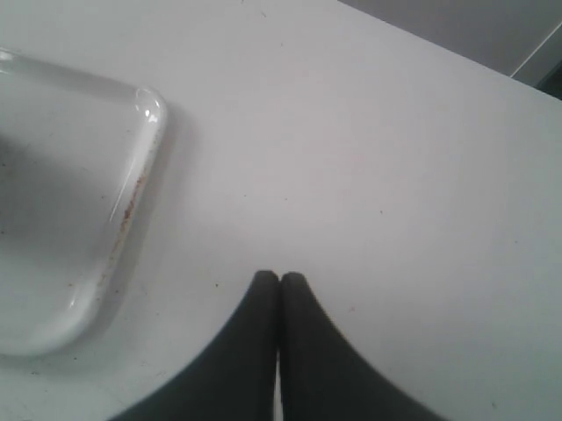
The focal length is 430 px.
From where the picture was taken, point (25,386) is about 22 cm away.
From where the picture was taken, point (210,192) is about 30 cm away.
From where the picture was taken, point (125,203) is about 28 cm away.
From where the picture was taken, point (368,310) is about 28 cm away.
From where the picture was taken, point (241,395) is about 6 cm away.
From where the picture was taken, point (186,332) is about 25 cm away.
